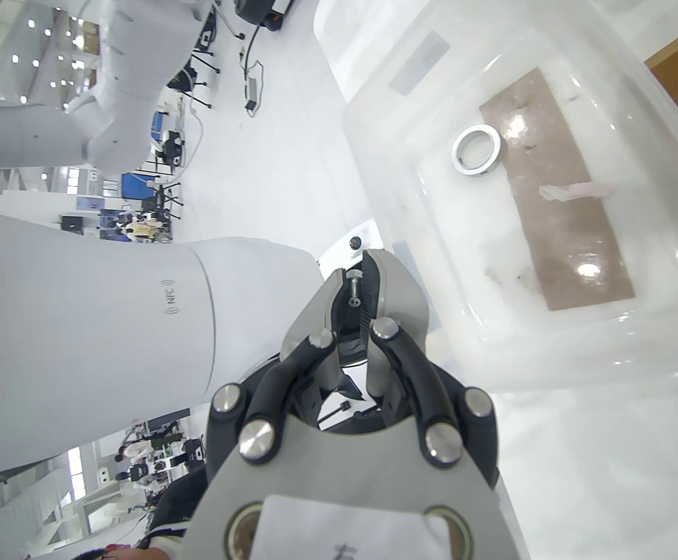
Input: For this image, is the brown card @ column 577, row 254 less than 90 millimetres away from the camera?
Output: no
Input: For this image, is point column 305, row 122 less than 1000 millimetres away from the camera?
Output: no
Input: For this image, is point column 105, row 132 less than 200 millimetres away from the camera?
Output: no
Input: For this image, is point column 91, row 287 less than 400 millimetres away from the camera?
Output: yes
